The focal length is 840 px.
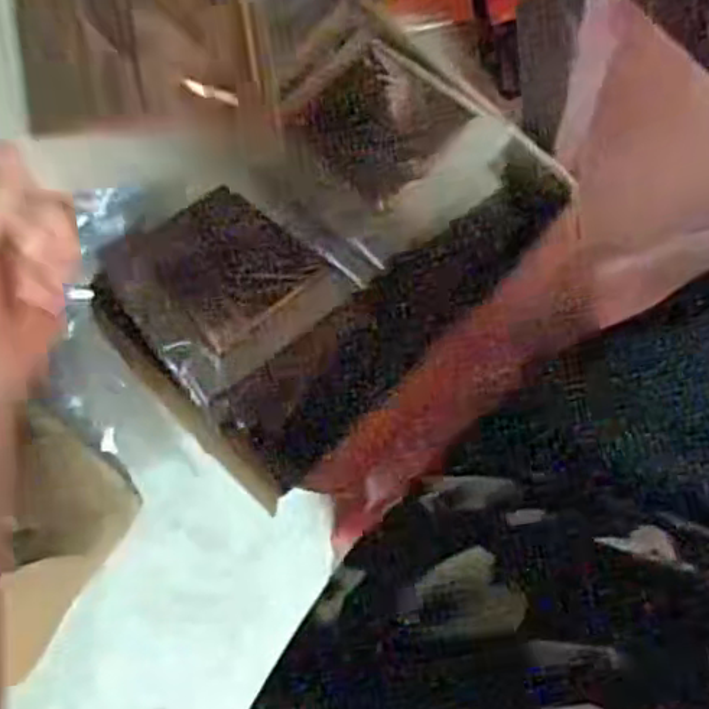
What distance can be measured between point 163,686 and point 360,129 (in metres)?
0.725

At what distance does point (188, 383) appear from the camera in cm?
71.3

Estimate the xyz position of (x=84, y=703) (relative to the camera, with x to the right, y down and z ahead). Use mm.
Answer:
(-329, 426, 1014)

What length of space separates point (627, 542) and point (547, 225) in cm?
44.7

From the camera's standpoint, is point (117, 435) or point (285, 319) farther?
point (117, 435)

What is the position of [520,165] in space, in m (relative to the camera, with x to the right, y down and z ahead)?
(0.141, -0.160, 0.715)

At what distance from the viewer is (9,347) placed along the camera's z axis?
1.301 ft

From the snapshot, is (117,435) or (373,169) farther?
(117,435)

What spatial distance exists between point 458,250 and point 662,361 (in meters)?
0.333

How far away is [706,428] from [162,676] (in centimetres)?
83.7

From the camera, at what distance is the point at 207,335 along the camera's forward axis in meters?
0.708

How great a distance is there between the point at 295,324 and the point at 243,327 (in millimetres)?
44

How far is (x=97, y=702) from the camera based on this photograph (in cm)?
101.9

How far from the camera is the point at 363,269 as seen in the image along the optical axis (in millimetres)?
726

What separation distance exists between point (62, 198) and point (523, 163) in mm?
424

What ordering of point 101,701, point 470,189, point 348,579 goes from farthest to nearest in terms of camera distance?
point 101,701 > point 470,189 > point 348,579

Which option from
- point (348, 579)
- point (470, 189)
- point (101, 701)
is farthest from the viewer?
point (101, 701)

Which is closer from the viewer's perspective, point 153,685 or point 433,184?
point 433,184

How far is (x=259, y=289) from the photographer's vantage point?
0.719 m

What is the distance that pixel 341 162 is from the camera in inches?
29.02

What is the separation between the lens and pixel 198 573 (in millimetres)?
1055

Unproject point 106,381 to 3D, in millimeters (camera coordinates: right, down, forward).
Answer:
(-300, 33, 1012)

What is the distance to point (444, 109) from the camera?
0.721 metres
